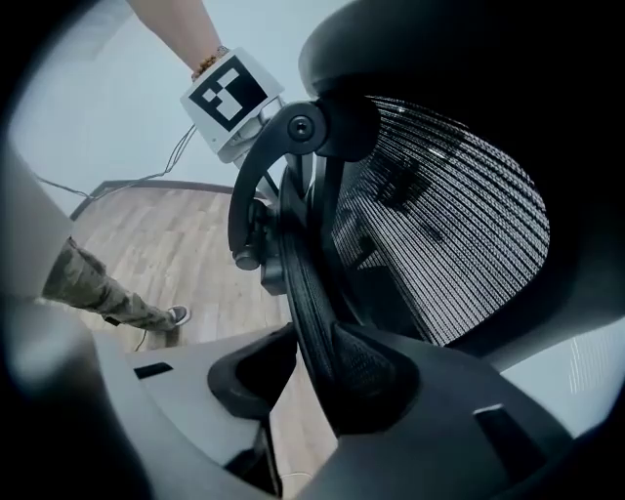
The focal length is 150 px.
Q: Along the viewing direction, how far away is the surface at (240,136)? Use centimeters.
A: 13.0 centimeters.
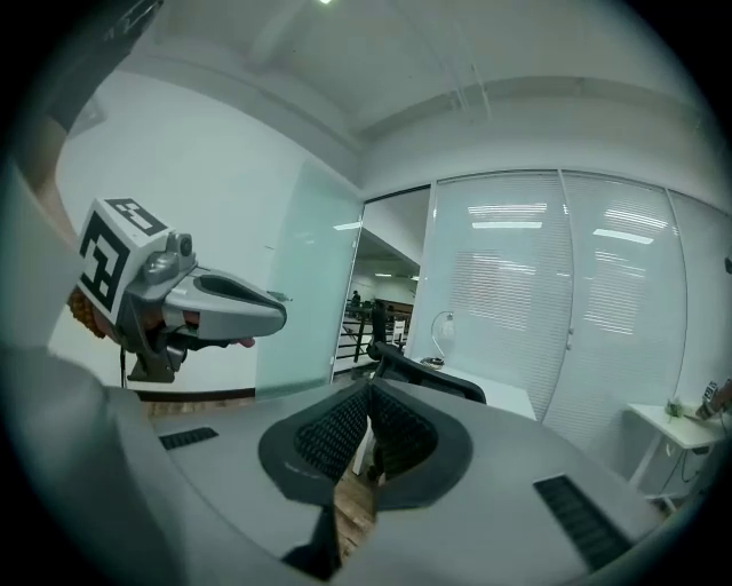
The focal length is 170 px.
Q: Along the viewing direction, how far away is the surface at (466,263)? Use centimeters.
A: 119.3 centimeters.
